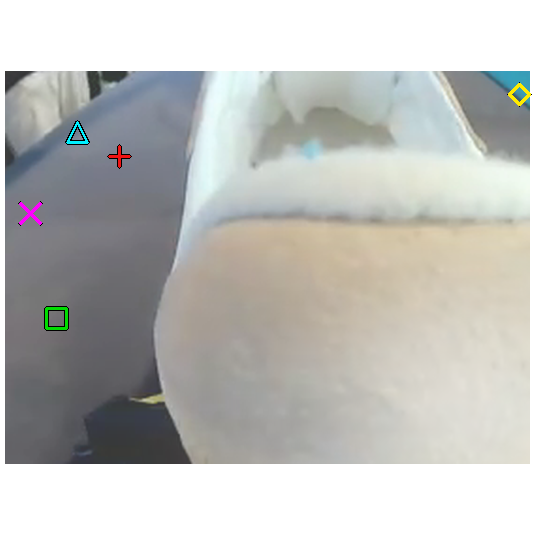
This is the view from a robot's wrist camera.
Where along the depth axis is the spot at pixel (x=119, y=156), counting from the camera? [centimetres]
Approximately 36.9 cm.
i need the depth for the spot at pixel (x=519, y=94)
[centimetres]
Approximately 35.8 cm.
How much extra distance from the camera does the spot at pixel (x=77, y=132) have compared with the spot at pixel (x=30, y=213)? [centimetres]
Approximately 16.1 cm.
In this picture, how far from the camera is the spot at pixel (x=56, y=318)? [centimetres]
Approximately 20.5 cm.
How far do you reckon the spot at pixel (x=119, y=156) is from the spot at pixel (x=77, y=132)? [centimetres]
Approximately 17.0 cm.
